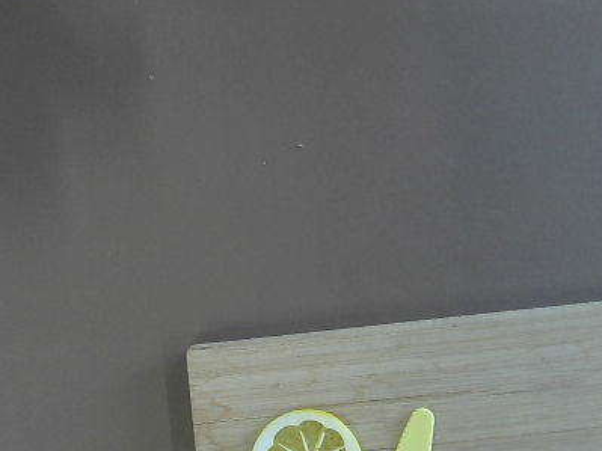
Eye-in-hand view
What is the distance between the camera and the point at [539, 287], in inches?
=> about 15.6 inches
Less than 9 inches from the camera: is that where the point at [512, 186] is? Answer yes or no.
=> no
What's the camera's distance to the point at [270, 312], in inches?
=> about 15.0 inches
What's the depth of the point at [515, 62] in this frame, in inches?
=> about 16.3 inches
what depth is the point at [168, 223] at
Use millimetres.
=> about 382 millimetres
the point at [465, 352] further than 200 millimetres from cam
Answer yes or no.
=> yes
